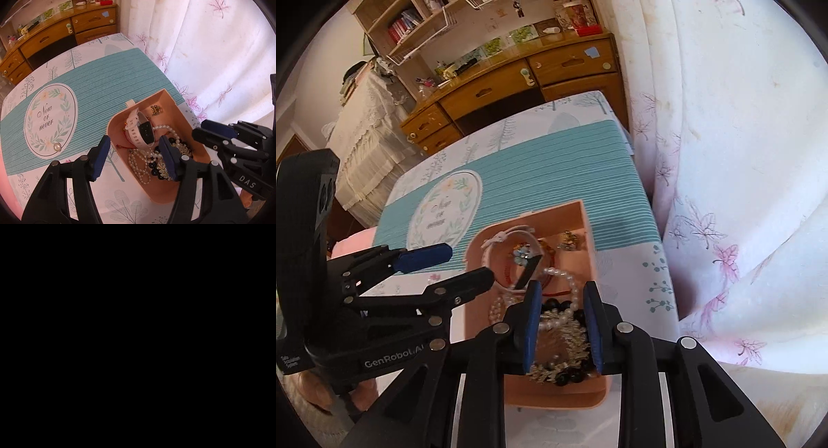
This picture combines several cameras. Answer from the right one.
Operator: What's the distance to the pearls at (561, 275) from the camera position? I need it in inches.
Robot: 8.0 in.
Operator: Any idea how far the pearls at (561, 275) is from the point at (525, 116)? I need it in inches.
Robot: 14.8 in.
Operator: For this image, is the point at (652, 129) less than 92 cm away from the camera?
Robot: Yes.
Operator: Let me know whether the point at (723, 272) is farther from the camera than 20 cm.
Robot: Yes.
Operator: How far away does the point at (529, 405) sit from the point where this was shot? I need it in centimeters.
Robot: 12.8 cm.
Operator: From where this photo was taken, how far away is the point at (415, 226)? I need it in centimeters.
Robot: 36.2 cm.
